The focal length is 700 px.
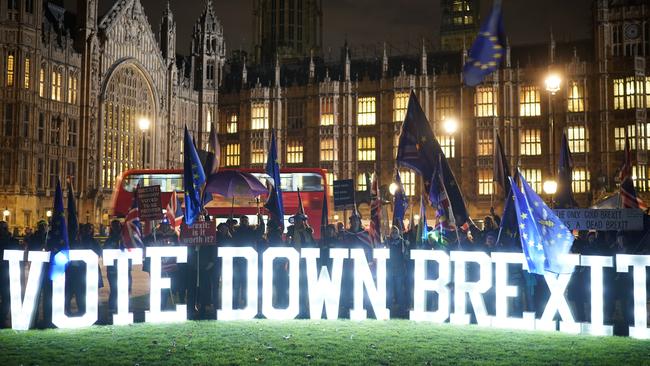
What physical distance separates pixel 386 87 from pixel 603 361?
154 feet

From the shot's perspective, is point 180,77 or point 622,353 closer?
point 622,353

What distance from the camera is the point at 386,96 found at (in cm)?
5591

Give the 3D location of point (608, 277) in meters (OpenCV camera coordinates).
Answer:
(5.52, 1.84, 13.60)

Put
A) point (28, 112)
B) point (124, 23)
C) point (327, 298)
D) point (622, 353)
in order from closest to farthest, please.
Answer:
1. point (622, 353)
2. point (327, 298)
3. point (28, 112)
4. point (124, 23)

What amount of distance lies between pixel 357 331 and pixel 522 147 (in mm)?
42704

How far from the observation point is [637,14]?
4950 cm

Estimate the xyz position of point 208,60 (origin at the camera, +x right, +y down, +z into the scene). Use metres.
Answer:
(-10.27, -10.80, 61.53)

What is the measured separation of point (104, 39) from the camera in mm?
49750

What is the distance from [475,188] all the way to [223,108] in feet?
75.3

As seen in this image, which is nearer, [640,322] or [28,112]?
[640,322]

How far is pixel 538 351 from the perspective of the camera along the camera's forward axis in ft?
35.7

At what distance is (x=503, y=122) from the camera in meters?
52.8

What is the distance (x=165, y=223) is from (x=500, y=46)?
41.8ft

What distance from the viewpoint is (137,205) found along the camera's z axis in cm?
1662

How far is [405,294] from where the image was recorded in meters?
15.1

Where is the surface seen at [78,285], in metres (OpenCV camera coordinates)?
(-4.91, 2.04, 13.91)

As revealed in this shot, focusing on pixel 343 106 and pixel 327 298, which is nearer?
pixel 327 298

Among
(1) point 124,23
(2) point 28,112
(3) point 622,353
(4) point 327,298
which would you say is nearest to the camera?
(3) point 622,353

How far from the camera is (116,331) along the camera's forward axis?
12.4 m

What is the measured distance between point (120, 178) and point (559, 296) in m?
23.7

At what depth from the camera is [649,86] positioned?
48.8 metres

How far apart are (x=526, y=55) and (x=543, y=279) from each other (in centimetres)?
4444
